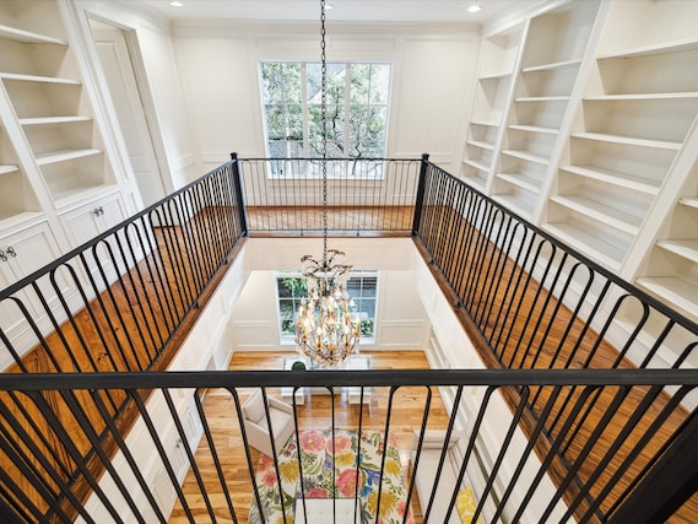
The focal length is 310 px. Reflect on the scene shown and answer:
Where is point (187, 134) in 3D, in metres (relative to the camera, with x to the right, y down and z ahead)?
(-2.53, -1.98, 4.73)

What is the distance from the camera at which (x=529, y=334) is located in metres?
2.59

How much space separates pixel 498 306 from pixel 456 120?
11.4 ft

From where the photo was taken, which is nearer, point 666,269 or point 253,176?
point 666,269

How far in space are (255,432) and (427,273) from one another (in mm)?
3102

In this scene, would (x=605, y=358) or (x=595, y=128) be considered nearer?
(x=605, y=358)

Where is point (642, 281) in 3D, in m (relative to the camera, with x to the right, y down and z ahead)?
(2.03, 0.14, 2.31)

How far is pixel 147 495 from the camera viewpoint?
43.2 inches

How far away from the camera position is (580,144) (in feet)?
9.75

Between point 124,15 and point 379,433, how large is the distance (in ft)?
20.1

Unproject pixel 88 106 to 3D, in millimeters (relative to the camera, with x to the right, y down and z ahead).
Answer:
(-2480, -1480, 2844)

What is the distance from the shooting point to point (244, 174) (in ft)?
17.6

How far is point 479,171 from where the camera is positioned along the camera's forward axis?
511cm

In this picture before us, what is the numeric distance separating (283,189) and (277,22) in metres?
2.37

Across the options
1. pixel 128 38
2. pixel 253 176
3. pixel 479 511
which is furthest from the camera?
pixel 253 176

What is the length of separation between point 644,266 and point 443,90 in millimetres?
3750

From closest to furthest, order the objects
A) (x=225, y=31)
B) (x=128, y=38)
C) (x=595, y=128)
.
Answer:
(x=595, y=128)
(x=128, y=38)
(x=225, y=31)

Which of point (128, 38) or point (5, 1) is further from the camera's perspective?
point (128, 38)

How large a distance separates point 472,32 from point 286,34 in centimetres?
266

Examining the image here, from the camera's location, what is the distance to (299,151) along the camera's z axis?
5.26m

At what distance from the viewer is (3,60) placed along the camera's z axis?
2.44 m

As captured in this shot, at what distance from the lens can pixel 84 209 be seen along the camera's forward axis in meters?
2.81

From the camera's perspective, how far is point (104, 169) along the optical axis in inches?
124
